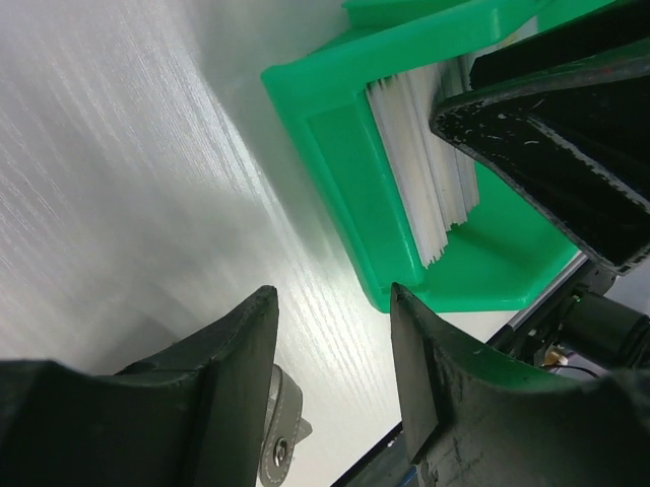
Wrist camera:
The separation between the fingertips and the green plastic tray at (x=504, y=256) measures 3 inches.
